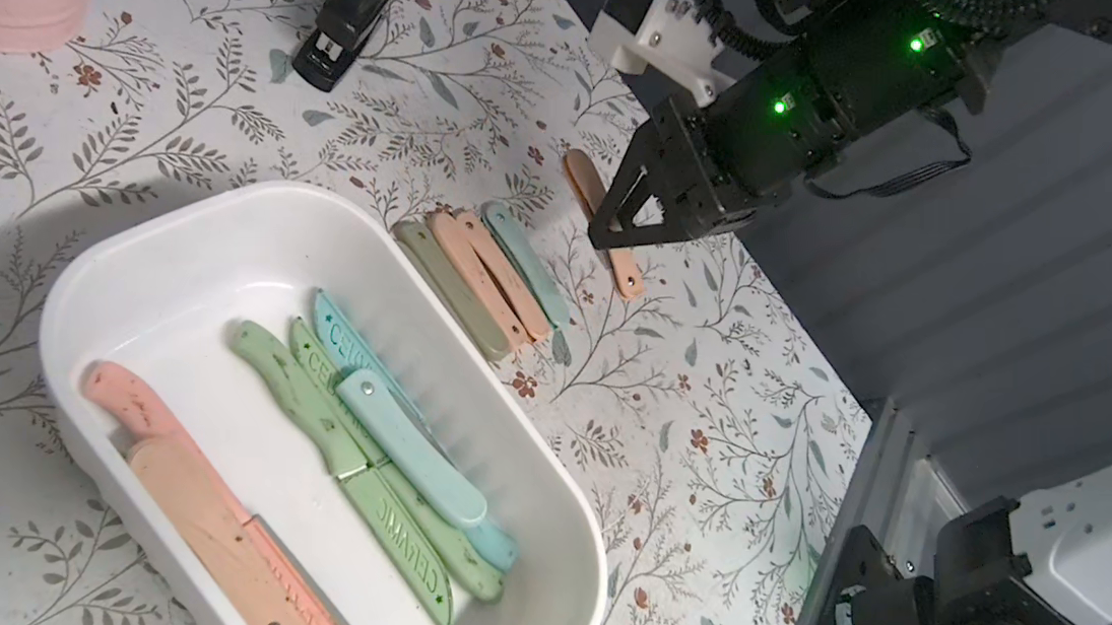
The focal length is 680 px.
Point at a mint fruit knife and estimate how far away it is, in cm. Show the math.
Location: (305, 405)
Edges: (241, 321), (453, 609)
Size in pixels = sqrt((453 - 241)^2 + (609 - 321)^2) = 358 px
True size ≈ 16.9 cm
Depth = focal length * true size / size in pixels = 680 * 16.9 / 358 = 32.1 cm
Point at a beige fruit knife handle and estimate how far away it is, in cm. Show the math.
Location: (447, 231)
Edges: (435, 213), (520, 347)
Size in pixels = sqrt((520 - 435)^2 + (347 - 213)^2) = 159 px
True size ≈ 10.1 cm
Depth = focal length * true size / size in pixels = 680 * 10.1 / 159 = 43.2 cm
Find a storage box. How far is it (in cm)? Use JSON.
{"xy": [237, 257], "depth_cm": 33.1}
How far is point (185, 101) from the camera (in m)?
0.386
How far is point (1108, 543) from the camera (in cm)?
37.7
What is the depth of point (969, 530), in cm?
46.3
